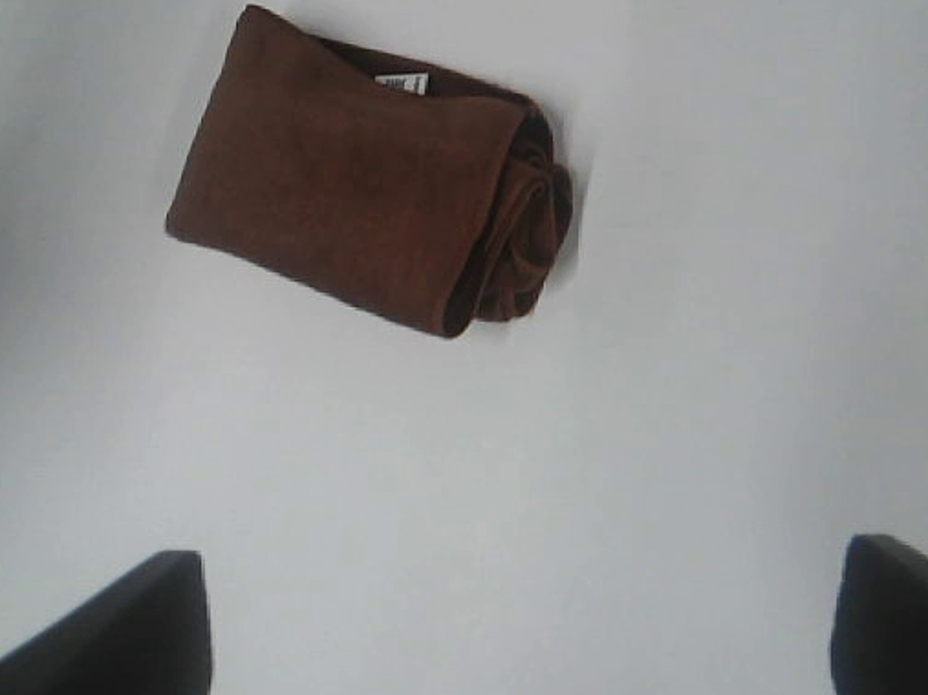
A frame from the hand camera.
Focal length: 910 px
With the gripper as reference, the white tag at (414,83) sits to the left.
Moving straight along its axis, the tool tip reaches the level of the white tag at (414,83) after 13.3 in.
